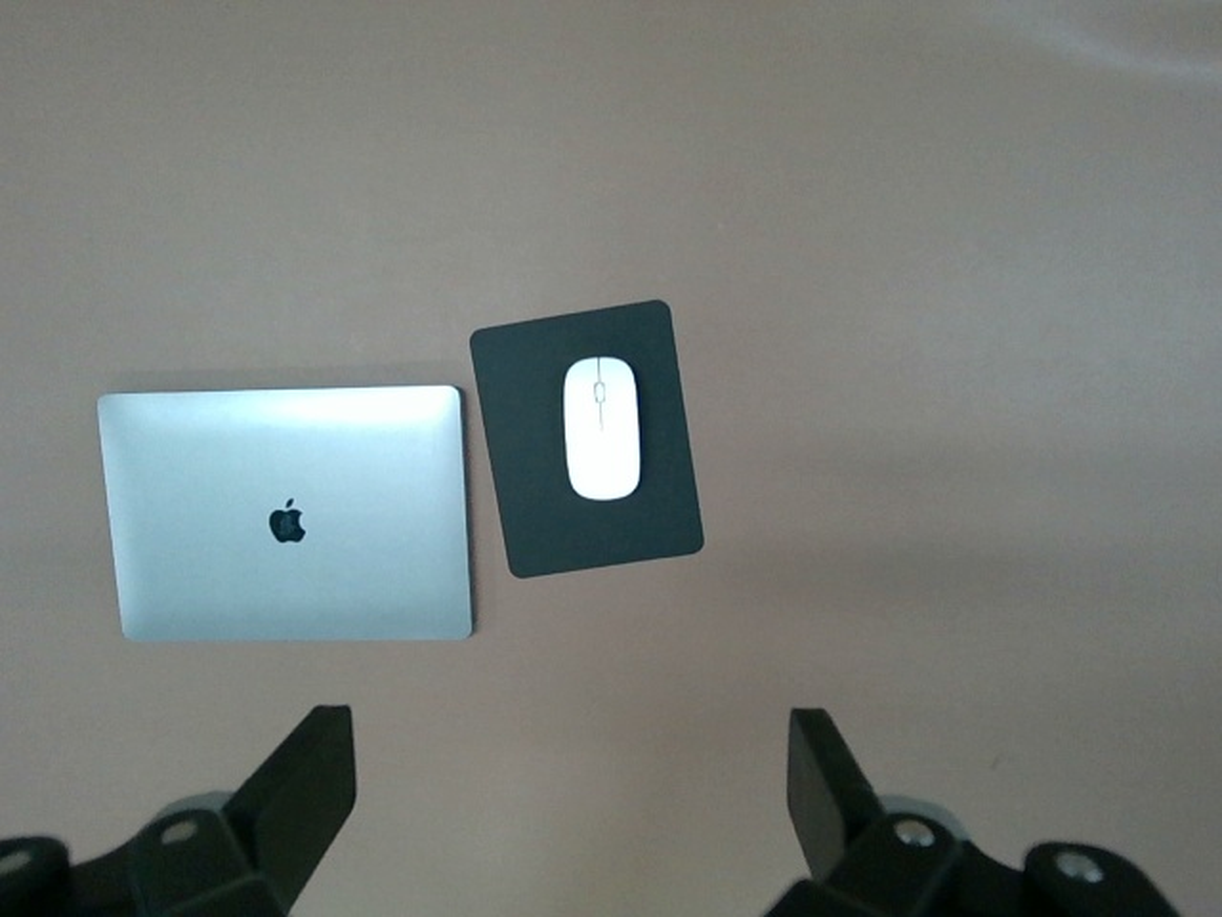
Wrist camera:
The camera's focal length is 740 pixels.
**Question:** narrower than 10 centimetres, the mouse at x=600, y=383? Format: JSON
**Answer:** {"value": true}

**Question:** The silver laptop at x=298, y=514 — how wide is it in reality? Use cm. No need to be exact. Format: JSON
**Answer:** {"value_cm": 21}

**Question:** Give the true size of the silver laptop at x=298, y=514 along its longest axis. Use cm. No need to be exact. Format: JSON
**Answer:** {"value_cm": 30}

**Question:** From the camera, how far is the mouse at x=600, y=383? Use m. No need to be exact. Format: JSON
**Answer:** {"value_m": 0.58}

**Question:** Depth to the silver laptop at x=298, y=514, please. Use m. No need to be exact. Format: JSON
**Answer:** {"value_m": 0.61}

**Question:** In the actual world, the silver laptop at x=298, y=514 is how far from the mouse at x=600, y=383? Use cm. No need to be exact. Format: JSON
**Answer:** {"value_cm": 27}

